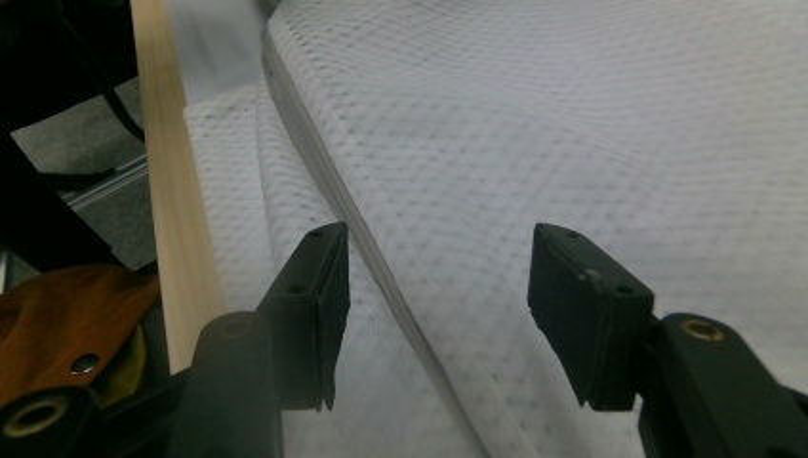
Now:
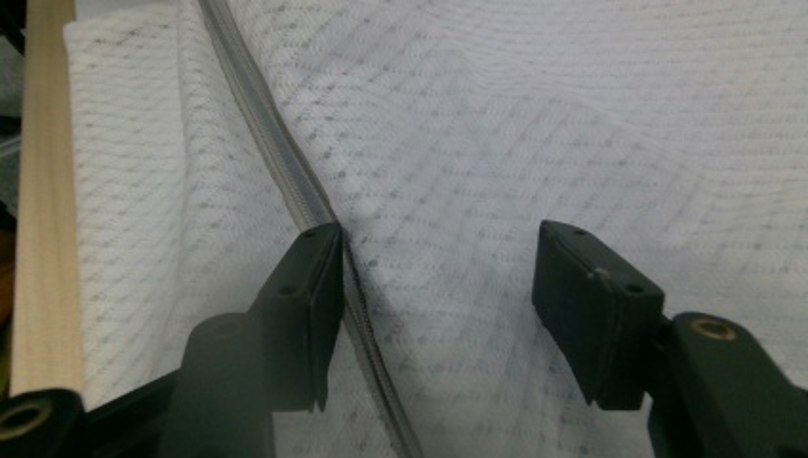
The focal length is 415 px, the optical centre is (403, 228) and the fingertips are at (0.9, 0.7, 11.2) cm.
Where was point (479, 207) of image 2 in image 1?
[482, 213]
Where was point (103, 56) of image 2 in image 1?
[213, 127]
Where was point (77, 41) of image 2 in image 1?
[193, 118]
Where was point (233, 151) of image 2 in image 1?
[301, 191]
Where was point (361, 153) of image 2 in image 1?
[390, 179]
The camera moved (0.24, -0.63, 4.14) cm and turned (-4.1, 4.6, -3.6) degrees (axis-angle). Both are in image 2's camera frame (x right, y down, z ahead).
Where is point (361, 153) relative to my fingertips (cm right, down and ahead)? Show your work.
In image 1: (390, 179)
Lens distortion: small
Corrected for the turn = (390, 179) rotated by (4.1, -4.6, 3.6) degrees = (360, 146)
Shift in y = 146 − 153 = -7 px, too small to triangulate
Depth by eye ≈ 10.1 cm
Right of the camera = (x − centre x) × depth ÷ focal length = (361 − 403) × 10.1 ÷ 415 = -1.0 cm
Down from the camera = (y − centre y) × depth ÷ focal length = (153 − 228) × 10.1 ÷ 415 = -1.8 cm
Offset = (right, down, depth) − fingertips = (-1.0, -1.8, 10.1) − (0.9, 0.7, 11.2) = (-1.9, -2.5, -1.1) cm
Between the fingers? no
